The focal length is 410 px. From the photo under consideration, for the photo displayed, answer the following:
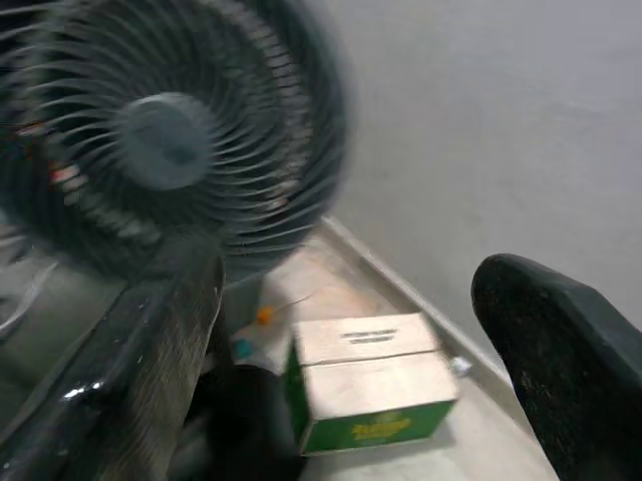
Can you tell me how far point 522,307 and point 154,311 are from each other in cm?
6.9

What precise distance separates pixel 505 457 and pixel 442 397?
0.24 m

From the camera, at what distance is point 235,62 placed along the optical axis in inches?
10.02

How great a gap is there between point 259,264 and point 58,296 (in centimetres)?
34.0

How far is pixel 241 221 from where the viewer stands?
29.9 cm

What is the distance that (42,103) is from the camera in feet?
0.79

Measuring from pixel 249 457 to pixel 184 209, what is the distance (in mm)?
672

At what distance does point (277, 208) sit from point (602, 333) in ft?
0.84

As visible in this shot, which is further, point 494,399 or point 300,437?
point 494,399

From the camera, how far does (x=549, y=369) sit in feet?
0.24

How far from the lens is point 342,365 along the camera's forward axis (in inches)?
29.36

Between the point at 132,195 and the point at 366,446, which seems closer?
the point at 132,195

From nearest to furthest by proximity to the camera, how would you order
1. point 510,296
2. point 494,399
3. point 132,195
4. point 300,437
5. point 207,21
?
point 510,296, point 207,21, point 132,195, point 300,437, point 494,399

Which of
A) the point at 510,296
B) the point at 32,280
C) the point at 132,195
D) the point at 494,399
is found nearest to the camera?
the point at 510,296

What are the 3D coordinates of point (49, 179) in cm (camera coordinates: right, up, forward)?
(-18.1, 3.9, 26.3)

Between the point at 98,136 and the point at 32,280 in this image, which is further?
the point at 32,280

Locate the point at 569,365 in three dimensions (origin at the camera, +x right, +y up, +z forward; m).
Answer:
(0.040, -0.021, 0.067)

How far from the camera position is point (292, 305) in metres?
1.05

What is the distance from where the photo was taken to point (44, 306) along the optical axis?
491mm

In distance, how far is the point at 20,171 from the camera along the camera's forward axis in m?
0.26

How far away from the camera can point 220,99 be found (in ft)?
0.85

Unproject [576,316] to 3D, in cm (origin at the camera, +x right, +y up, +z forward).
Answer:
(4.1, -1.3, 6.7)

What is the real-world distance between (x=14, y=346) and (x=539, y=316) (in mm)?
583
